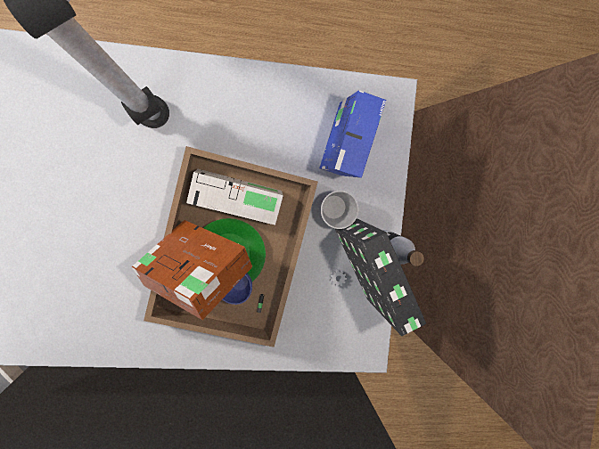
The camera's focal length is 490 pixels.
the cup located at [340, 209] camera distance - 1.19m
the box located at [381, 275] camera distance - 0.94m
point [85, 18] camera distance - 1.76m
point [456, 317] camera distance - 1.34m
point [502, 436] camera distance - 2.15m
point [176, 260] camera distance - 1.02m
